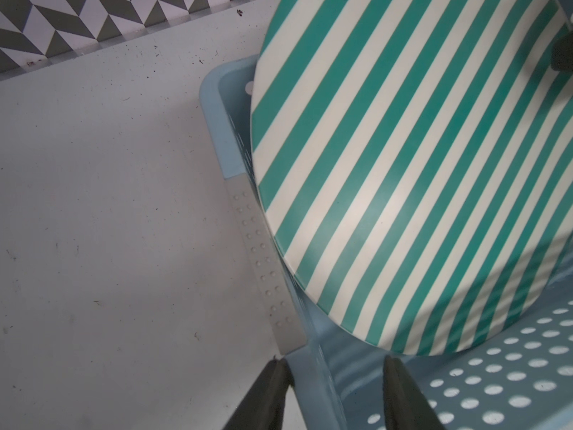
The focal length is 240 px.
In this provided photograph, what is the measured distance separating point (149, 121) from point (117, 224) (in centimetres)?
9.8

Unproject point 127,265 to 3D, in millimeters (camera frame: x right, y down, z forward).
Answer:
(-122, 38, 201)

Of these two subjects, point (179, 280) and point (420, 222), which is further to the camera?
point (179, 280)

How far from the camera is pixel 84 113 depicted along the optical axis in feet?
0.842

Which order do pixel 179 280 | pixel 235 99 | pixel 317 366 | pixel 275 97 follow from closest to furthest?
pixel 317 366
pixel 275 97
pixel 235 99
pixel 179 280

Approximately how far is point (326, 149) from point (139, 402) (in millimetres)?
199

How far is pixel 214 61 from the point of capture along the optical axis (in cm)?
27.5

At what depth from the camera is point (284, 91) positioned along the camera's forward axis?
0.425ft

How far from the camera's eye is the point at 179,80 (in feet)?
0.876

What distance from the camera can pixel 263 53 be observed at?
12.6 cm

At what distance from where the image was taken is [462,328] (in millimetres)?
147

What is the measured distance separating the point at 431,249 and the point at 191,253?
17.7 cm

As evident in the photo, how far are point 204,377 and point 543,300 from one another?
9.92 inches

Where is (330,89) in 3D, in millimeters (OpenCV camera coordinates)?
(25, -64, 133)

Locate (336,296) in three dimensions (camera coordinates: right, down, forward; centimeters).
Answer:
(3.0, 4.5, 13.7)

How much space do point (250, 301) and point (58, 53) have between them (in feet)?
1.048

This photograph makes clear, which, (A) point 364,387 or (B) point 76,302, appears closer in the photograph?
(A) point 364,387

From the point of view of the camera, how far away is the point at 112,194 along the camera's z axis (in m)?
0.224

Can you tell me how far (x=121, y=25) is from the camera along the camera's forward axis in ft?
0.940

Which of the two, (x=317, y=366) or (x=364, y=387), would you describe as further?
(x=364, y=387)

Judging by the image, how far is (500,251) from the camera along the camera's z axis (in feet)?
0.493

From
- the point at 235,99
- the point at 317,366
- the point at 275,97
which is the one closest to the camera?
the point at 317,366

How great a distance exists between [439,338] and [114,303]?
0.232 m
